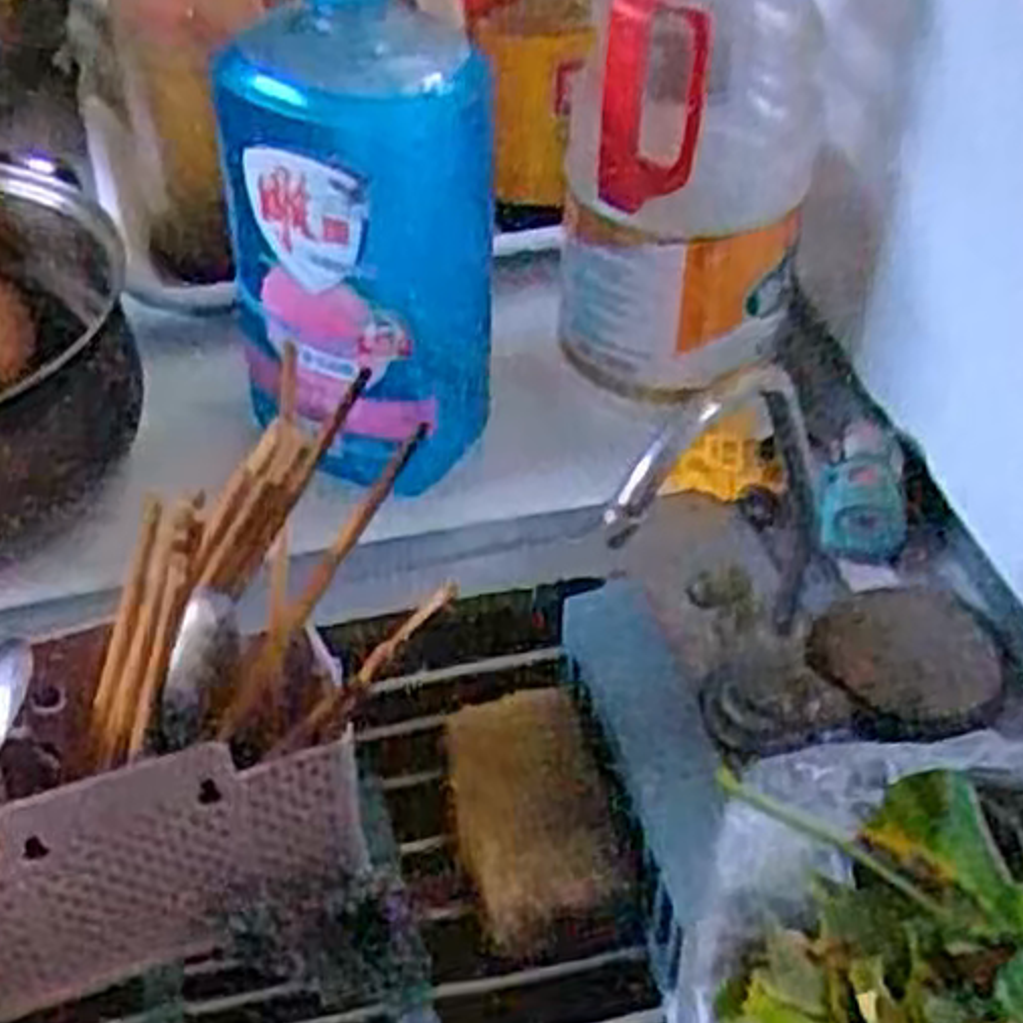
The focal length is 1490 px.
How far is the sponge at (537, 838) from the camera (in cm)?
64.6
